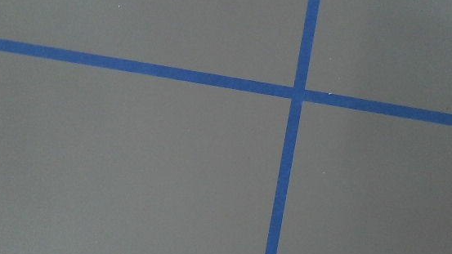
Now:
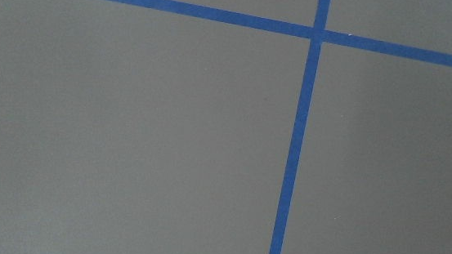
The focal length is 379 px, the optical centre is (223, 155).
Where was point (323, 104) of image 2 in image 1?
[305, 161]
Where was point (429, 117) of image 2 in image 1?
[411, 171]
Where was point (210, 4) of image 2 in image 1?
[191, 67]
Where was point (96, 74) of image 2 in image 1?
[81, 138]
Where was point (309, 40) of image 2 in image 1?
[290, 99]
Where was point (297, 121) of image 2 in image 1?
[280, 179]
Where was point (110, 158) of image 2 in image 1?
[96, 220]
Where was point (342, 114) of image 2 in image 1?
[325, 171]
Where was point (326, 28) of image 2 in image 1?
[306, 87]
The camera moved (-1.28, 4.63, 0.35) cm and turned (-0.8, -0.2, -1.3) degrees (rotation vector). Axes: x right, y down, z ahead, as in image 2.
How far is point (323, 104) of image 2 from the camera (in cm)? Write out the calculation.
Same point in image 1: (305, 161)
Lens distortion: small
Corrected for the turn = (305, 161) rotated by (0.8, 0.2, 1.3) degrees = (306, 158)
Shift in y = 158 − 104 = 54 px
Pixels from centre = 158 − 155 = 3 px
Depth = (focal length × move down − pixels from centre × move ahead) / shift = (379 × 4.63 − 3 × 0.35) / 54 = (1754.77 − 1.05) / 54 = 1753.72 / 54 = 32.5 cm
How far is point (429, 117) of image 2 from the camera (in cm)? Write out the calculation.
Same point in image 1: (411, 171)
Lens distortion: small
Corrected for the turn = (411, 171) rotated by (0.8, 0.2, 1.3) degrees = (412, 170)
Shift in y = 170 − 117 = 53 px
Pixels from centre = 170 − 155 = 15 px
Depth = (focal length × move down − pixels from centre × move ahead) / shift = (379 × 4.63 − 15 × 0.35) / 53 = (1754.77 − 5.25) / 53 = 1749.52 / 53 = 33.0 cm
